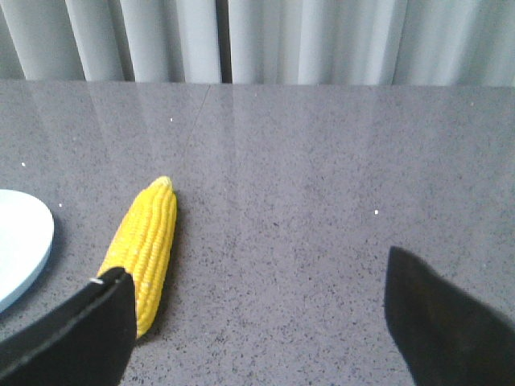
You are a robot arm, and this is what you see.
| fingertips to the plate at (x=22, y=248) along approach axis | 22.3 centimetres |
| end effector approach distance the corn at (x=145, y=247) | 18.0 centimetres |
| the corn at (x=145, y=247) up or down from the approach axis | down |
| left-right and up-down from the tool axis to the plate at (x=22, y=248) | left by 21.8 centimetres / down by 11.4 centimetres |
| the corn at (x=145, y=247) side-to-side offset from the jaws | left by 9.2 centimetres |
